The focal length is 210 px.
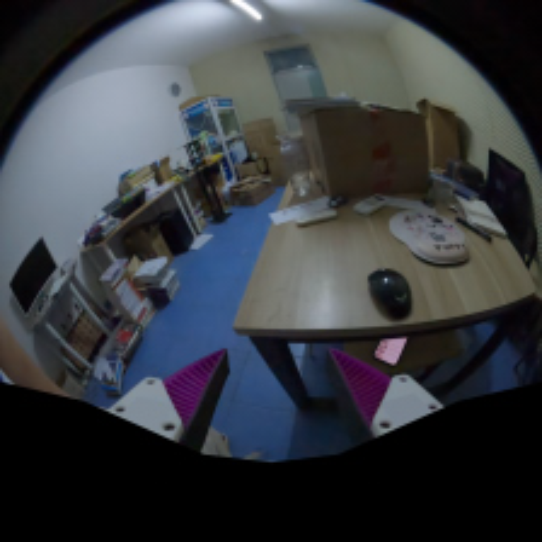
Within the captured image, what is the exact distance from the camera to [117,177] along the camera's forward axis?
1714mm

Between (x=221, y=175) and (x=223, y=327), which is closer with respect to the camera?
(x=223, y=327)

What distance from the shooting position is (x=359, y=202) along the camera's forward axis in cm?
62.4

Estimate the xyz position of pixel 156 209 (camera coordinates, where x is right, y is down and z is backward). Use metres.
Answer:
(-1.444, -0.768, -2.292)

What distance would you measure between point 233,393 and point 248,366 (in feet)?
0.553

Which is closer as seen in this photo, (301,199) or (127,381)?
(301,199)

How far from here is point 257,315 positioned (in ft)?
1.212

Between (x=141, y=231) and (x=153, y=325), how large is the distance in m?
0.958

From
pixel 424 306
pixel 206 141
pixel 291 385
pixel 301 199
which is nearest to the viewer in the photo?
pixel 424 306

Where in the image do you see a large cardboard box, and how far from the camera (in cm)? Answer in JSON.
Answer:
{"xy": [364, 146], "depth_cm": 53.4}

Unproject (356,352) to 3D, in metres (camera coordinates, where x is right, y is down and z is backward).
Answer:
(0.252, 0.240, -0.556)

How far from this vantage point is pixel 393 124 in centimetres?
46.2

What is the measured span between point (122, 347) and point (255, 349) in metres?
0.998

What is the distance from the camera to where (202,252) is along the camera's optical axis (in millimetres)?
2139

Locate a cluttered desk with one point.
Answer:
(151,206)

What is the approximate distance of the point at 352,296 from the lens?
348 millimetres

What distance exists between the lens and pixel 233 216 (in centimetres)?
268.9

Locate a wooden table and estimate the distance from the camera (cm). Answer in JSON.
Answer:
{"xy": [315, 279], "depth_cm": 40.4}

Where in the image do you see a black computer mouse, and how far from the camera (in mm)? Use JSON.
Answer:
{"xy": [390, 291], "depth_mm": 291}

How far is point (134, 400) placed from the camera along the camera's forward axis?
0.073m

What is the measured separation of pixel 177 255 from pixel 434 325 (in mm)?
2419

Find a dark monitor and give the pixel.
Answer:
[35,272]
